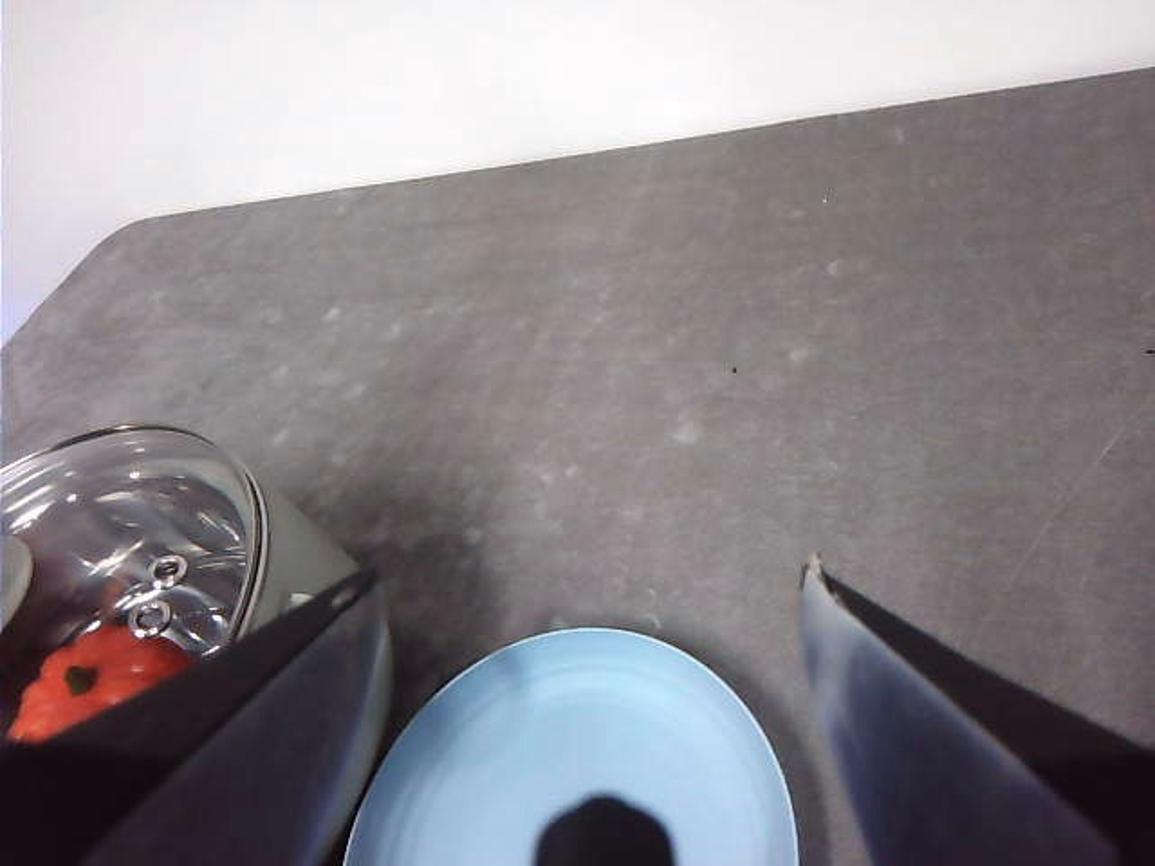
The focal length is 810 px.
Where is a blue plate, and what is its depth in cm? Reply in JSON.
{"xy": [571, 717], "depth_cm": 39.9}
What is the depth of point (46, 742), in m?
0.058
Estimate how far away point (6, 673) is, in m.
0.424
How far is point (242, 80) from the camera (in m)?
0.787
